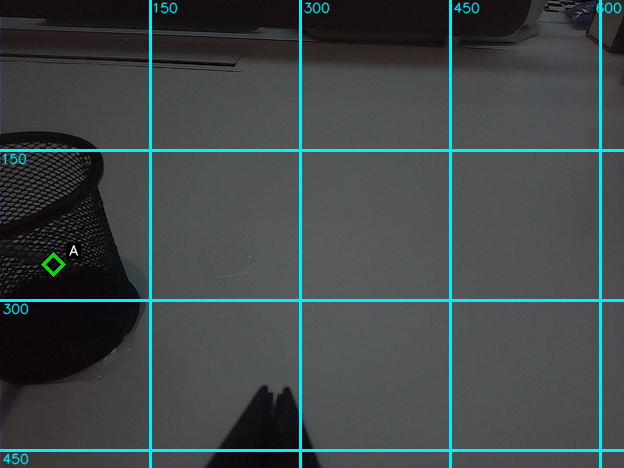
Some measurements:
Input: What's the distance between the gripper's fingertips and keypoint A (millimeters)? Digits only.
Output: 160
